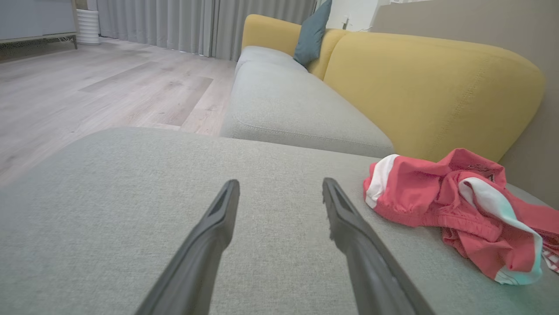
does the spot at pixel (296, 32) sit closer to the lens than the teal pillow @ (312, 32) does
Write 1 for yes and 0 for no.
0
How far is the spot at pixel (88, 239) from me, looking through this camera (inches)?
about 7 in
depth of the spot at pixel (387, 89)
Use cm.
about 83 cm
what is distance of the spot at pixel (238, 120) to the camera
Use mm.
about 599 mm
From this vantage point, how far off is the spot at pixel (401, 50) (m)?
about 0.80 m
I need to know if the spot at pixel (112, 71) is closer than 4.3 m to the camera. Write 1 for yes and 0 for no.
1
